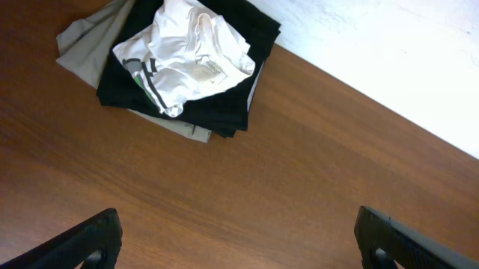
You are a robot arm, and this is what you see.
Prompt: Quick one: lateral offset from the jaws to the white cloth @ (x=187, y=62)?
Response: 9.0 centimeters to the left or so.

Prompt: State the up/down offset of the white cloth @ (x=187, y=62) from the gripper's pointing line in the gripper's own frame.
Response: 0.2 centimeters up in the tool frame.

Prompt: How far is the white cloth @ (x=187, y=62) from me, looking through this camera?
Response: Roughly 41.2 centimeters from the viewpoint.

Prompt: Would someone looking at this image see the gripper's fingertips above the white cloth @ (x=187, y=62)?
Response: No.

